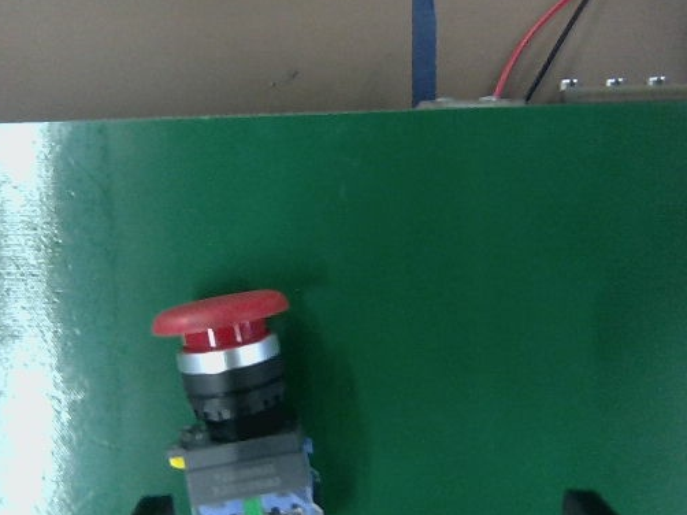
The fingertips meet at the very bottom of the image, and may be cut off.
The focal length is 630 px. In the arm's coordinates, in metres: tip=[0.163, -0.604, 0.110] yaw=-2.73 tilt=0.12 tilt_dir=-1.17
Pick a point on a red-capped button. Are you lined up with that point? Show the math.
Red-capped button: at (219, 322)
Spot straight below the gripper: (355, 464)
Error right in the image ≈ -0.038 m
Error up in the image ≈ 0.048 m
Image right, in the arm's axes = (cos(yaw), sin(yaw)) = (cos(-2.73), sin(-2.73)) = (-0.916, -0.400)
Image up, in the arm's axes = (-sin(yaw), cos(yaw)) = (0.400, -0.916)
Move = error right · image right + error up · image up = -0.038 · (-0.916, -0.400) + 0.048 · (0.400, -0.916) = (0.054, -0.029) m
Goal = tip + move = (0.163, -0.604) + (0.054, -0.029) = (0.217, -0.633) m
Length of the move = √(0.054² + (-0.029)²) = 0.061 m
Lined up (within 0.02 m)? 0.061 ≥ 0.02, so no
